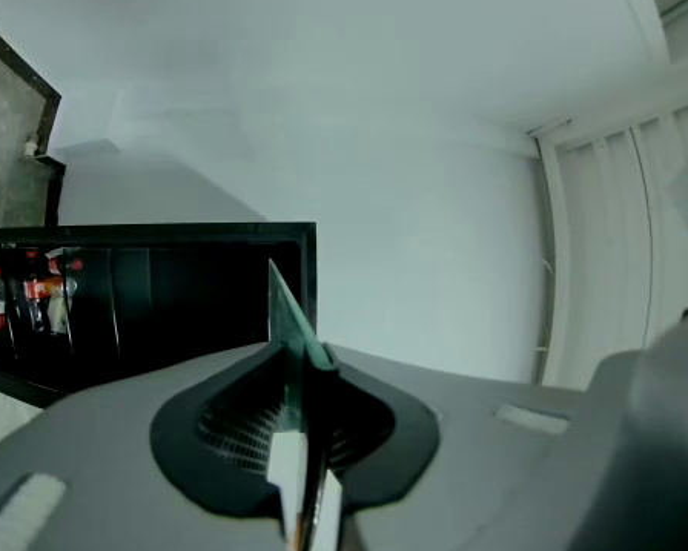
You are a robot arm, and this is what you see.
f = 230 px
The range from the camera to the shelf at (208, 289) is 25.0 inches.
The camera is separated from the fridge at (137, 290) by 21.7 inches.
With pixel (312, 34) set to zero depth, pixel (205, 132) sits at 6.1 inches.
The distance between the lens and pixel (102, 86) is 14.9 inches.
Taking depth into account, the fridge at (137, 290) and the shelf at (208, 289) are 9.3 inches apart.
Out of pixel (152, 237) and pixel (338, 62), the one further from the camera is pixel (338, 62).
